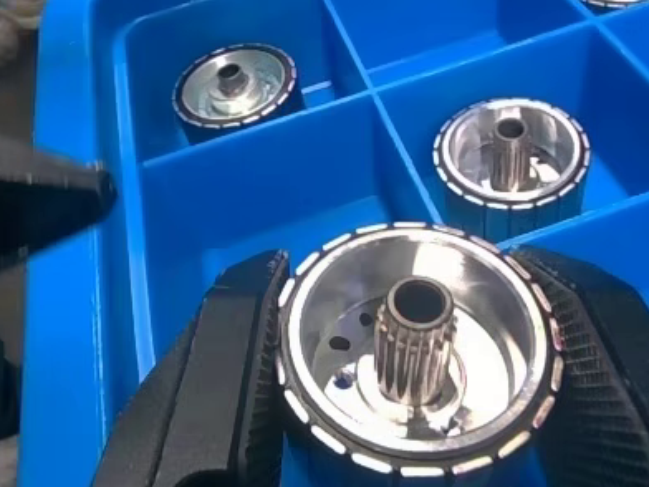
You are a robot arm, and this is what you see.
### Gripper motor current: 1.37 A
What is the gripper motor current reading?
1.37 A

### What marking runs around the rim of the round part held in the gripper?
A ring of light dashes

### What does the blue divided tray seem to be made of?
Plastic

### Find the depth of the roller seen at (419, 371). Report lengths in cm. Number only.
8.1

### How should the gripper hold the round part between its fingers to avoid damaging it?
Gently, by its outer rim

